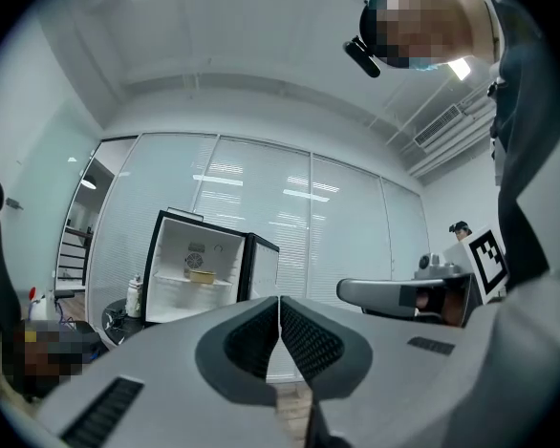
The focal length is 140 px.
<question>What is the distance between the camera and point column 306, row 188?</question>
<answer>146cm</answer>
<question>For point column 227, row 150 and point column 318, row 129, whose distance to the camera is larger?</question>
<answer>Point column 318, row 129</answer>
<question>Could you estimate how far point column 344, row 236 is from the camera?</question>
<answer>140cm</answer>
